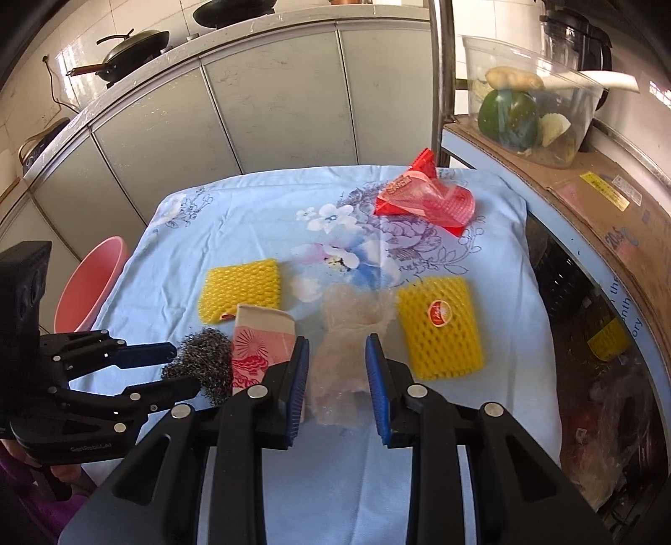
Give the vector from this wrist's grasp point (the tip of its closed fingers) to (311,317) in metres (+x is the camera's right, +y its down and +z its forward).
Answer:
(-0.021, -0.003, 0.080)

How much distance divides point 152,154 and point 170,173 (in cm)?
9.1

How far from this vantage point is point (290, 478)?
131 millimetres

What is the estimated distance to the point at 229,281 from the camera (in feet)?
0.748

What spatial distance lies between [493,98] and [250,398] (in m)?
0.396

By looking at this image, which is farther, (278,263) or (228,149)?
(228,149)

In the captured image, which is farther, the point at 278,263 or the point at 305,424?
the point at 278,263

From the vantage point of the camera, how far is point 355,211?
278 mm

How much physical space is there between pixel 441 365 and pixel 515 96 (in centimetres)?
33.0

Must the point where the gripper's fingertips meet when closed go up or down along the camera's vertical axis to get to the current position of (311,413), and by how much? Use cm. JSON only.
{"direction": "down", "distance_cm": 5.8}

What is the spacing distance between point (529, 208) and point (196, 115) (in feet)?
2.608

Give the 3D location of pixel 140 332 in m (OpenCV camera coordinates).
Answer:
(-0.217, 0.062, 0.221)

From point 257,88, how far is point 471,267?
2.348 feet

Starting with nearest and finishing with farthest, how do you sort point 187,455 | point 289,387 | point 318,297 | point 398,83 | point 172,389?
point 187,455 < point 289,387 < point 172,389 < point 318,297 < point 398,83

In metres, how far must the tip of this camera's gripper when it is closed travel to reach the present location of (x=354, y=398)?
0.056

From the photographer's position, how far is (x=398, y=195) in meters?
0.232

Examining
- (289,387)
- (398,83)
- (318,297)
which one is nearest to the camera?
(289,387)

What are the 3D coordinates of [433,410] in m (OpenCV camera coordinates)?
(0.030, 0.041, 0.067)

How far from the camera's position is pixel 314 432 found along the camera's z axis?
15.1cm

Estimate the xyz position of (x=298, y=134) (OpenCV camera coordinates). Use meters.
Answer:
(-0.118, -0.446, 0.717)

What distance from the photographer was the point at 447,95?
30.4cm

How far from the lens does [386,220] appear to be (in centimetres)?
26.2

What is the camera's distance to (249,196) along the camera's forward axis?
12.63 inches

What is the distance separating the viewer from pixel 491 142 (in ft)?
0.895

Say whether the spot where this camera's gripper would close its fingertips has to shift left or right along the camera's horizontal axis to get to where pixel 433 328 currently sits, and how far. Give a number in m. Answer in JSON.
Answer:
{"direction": "right", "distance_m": 0.066}

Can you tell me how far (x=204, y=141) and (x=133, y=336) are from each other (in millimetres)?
634
